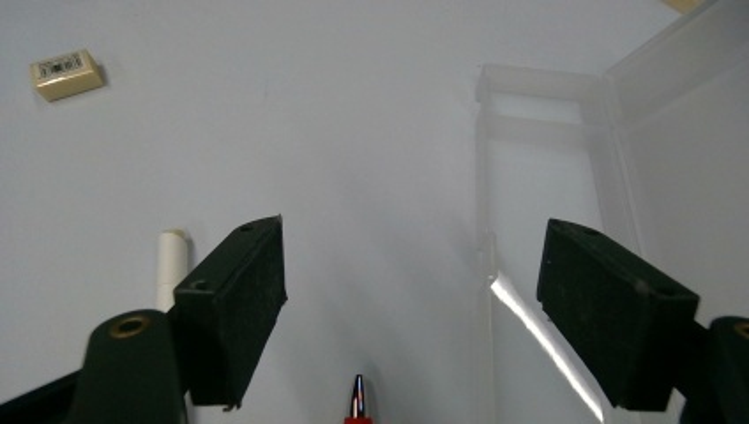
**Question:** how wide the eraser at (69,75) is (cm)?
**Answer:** 2.6 centimeters

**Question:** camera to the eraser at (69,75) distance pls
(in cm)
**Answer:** 22.9 centimeters

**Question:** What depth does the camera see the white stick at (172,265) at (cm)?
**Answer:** 17.8 centimeters

